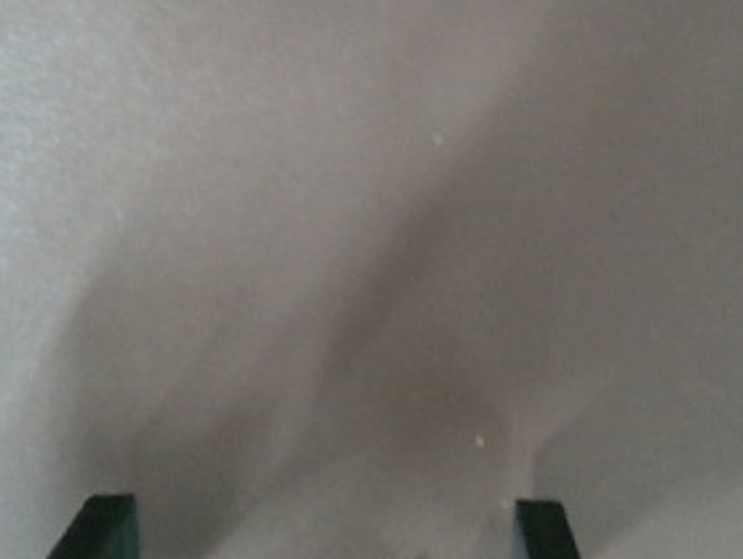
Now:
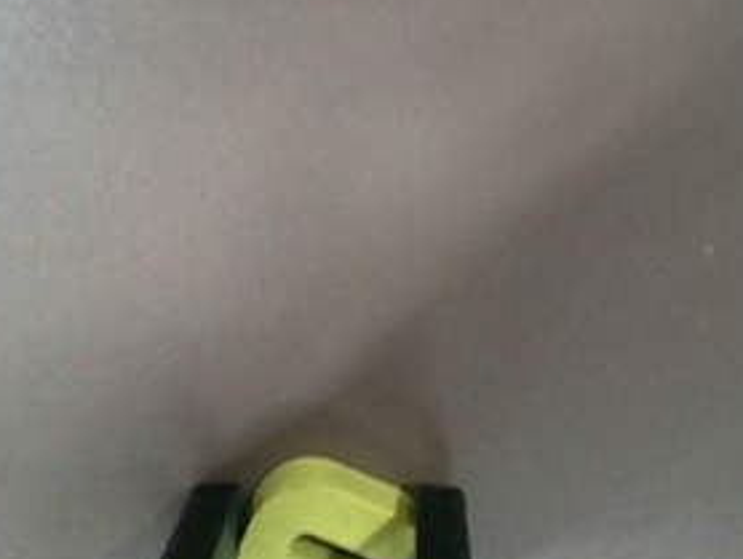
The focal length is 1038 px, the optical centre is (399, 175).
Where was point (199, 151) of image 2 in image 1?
[7, 519]
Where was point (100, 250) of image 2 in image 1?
out of view
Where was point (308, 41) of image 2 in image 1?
[57, 401]
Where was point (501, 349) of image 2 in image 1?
out of view
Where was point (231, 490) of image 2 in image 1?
on the gripper
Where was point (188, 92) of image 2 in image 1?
out of view
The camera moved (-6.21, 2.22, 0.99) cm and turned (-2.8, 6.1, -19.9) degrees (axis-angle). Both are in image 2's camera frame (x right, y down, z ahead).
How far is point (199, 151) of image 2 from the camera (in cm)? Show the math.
In image 1: (7, 519)
Lens distortion: small
With the camera's turn undone = (7, 519) rotated by (2.8, -6.1, 19.9) degrees = (-208, 302)
Parallax in x = -208 − 199 = -407 px
Pixels from centre = -208 − 399 = -607 px
Depth = (focal length × move right − pixels from centre × move ahead) / parallax = (1038 × (-6.21) − (-607) × 0.99) / (-407) = (-6445.98 − (-600.93)) / (-407) = -5845.05 / (-407) = 14.4 cm
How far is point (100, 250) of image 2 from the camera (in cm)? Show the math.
In image 1: out of view, so can't triangulate
Depth by eye ≈ 14.5 cm
